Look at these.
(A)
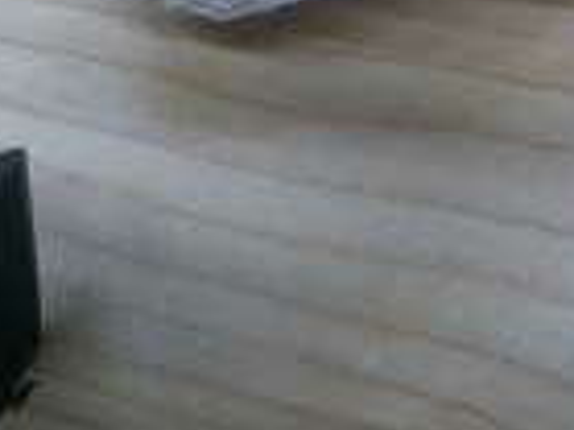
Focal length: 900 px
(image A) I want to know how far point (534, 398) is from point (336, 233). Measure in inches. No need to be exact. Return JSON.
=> {"answer_in": 1}
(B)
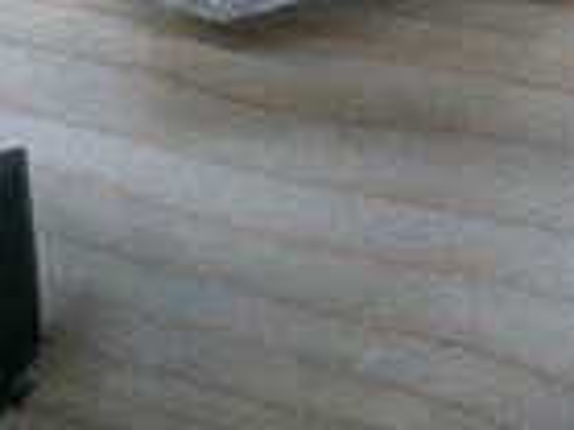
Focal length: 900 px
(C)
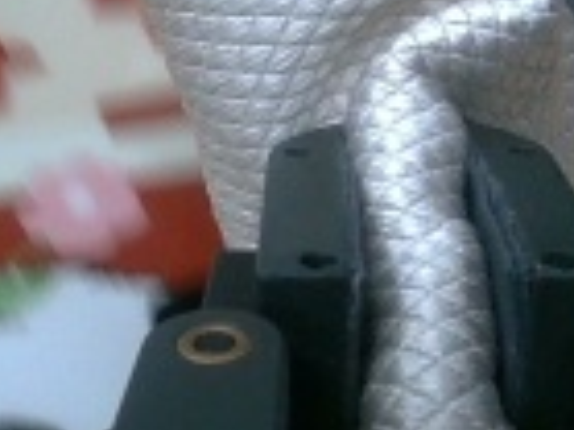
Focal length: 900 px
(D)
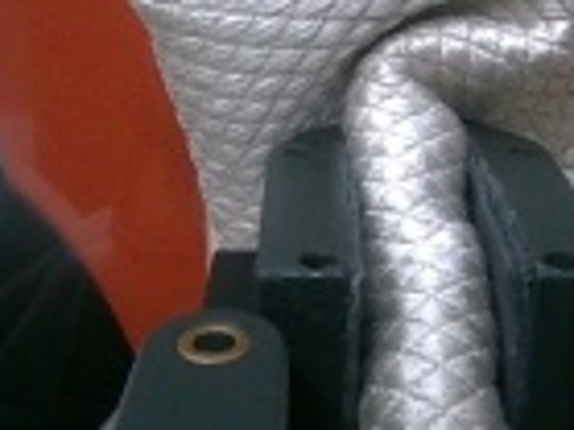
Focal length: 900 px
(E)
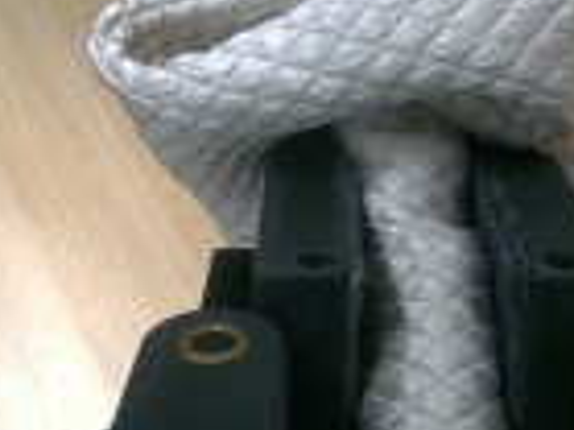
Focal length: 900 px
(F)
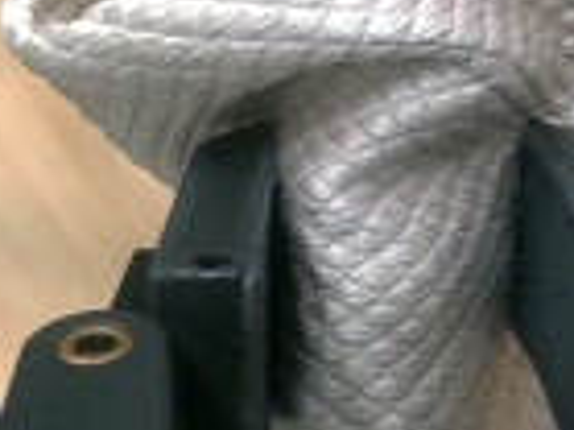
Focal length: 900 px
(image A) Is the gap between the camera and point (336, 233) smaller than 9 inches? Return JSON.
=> {"answer": true}
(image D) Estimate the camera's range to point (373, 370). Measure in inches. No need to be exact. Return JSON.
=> {"answer_in": 3}
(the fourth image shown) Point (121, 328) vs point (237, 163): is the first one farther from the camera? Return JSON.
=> {"answer": true}
